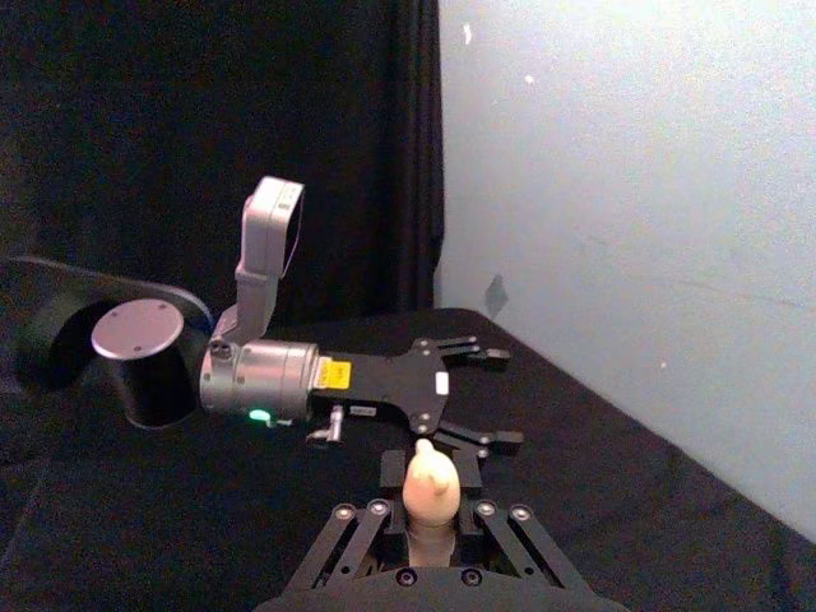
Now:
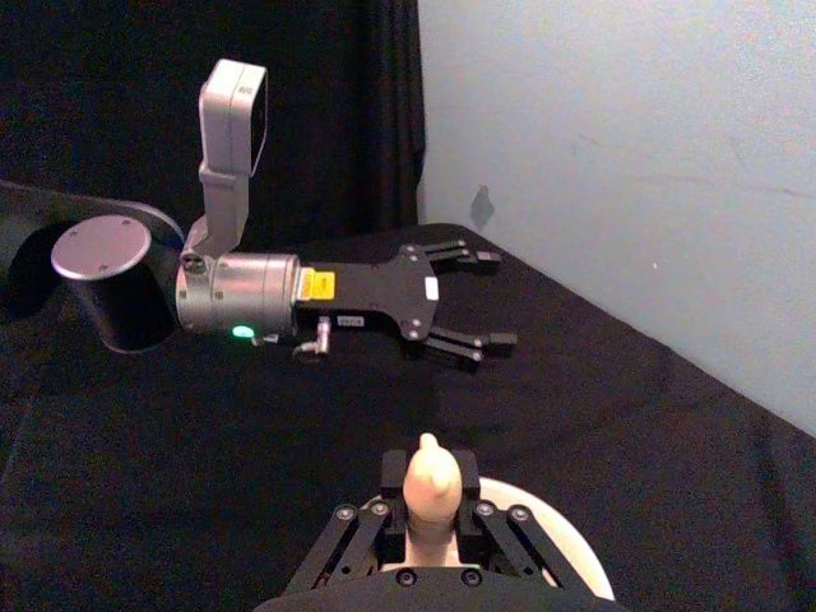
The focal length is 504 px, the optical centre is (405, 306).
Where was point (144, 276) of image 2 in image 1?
[174, 358]
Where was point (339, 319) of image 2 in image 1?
[352, 408]
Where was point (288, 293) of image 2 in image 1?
[306, 381]
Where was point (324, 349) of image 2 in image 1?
[336, 438]
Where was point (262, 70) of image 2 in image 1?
[299, 188]
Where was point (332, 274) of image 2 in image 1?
[348, 365]
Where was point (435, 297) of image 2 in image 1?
[445, 392]
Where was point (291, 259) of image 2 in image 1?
[310, 348]
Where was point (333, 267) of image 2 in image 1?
[349, 357]
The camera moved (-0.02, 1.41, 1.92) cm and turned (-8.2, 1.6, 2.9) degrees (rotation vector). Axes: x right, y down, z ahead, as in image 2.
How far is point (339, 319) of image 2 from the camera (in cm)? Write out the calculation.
Same point in image 1: (352, 408)
Lens distortion: small
Corrected for the turn = (352, 408) rotated by (8.2, -1.6, -2.9) degrees = (342, 338)
Parallax in y = 338 − 319 = 19 px
Pixels from centre = 338 − 306 = 32 px
Depth = (focal length × move down − pixels from centre × move ahead) ÷ parallax = (504 × 1.41 − 32 × 1.92) ÷ 19 = (710.64 − 61.44) ÷ 19 = 649.2 ÷ 19 = 34.2 cm
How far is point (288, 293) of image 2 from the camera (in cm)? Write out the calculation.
Same point in image 1: (306, 381)
Lens distortion: small
Corrected for the turn = (306, 381) rotated by (8.2, -1.6, -2.9) degrees = (295, 314)
Parallax in y = 314 − 293 = 21 px
Pixels from centre = 314 − 306 = 8 px
Depth = (focal length × move down − pixels from centre × move ahead) ÷ parallax = (504 × 1.41 − 8 × 1.92) ÷ 21 = (710.64 − 15.36) ÷ 21 = 695.28 ÷ 21 = 33.1 cm
